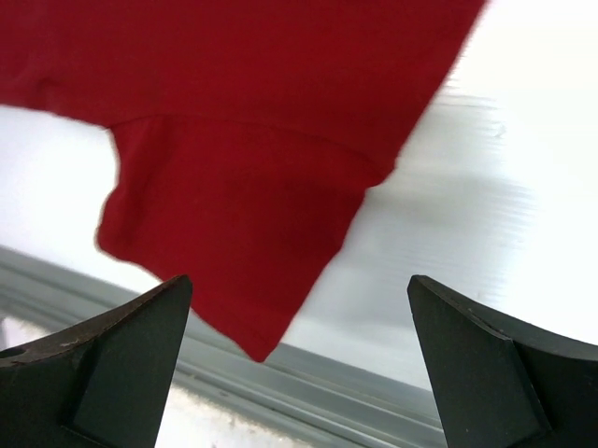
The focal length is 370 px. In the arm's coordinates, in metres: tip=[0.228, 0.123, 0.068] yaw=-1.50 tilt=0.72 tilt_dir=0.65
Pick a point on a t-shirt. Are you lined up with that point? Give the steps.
T-shirt: pixel (256, 114)
Where the gripper would land if it went straight down: (355, 236)
Offset right in the image ≈ -0.062 m
Offset up in the image ≈ 0.070 m
Image right, in the arm's axes = (cos(yaw), sin(yaw)) = (cos(-1.50), sin(-1.50)) = (0.071, -0.997)
Image up, in the arm's axes = (-sin(yaw), cos(yaw)) = (0.997, 0.071)
Move = offset right × image right + offset up × image up = -0.062 × (0.071, -0.997) + 0.070 × (0.997, 0.071) = (0.065, 0.067) m
New position = tip + move = (0.228, 0.123) + (0.065, 0.067) = (0.293, 0.190) m
Distance to move = √(0.065² + 0.067²) = 0.093 m
Lined up (within 0.02 m)? 0.093 ≥ 0.02, so no
